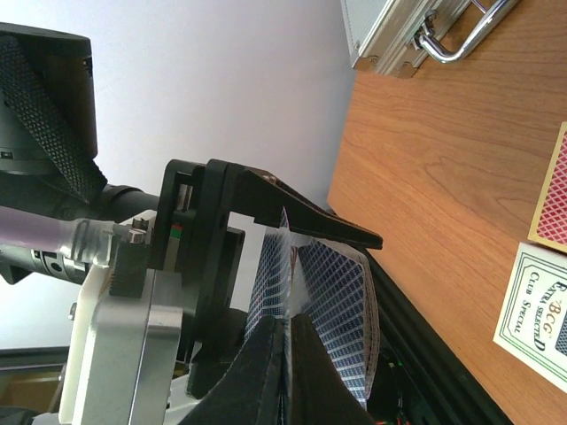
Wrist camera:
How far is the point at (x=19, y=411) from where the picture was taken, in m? Roughly 0.31m.
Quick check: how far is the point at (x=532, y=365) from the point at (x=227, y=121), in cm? Roughly 43cm.
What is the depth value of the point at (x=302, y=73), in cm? Roughly 48cm.
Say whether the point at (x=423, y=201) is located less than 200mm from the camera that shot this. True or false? False.
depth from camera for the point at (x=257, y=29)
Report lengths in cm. Roughly 45cm.
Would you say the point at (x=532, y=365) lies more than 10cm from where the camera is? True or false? True.
